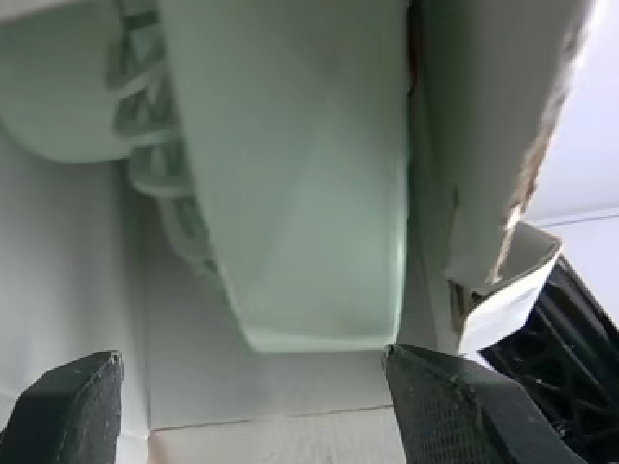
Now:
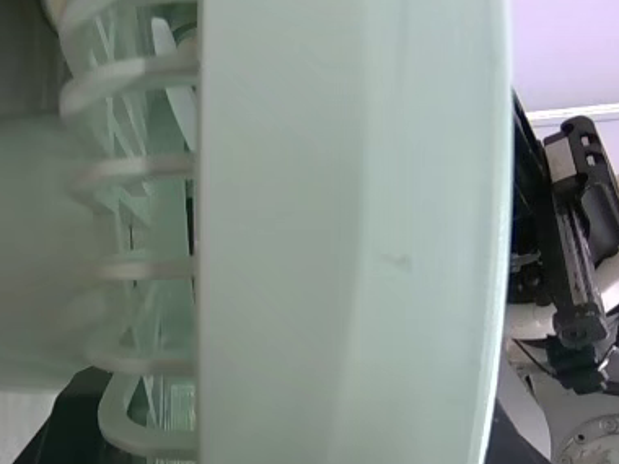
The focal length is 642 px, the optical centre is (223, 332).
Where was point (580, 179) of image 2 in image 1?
out of view
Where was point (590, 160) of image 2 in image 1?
out of view
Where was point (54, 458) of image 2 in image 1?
on the gripper
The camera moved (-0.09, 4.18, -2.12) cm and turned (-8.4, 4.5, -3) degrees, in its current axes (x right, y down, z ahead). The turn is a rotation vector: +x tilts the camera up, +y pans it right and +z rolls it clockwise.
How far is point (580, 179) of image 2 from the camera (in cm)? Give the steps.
Match in image 1: out of view, so can't triangulate
Depth: about 19.4 cm
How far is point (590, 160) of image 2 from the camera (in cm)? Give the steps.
Match in image 1: out of view, so can't triangulate
Depth: about 19.8 cm
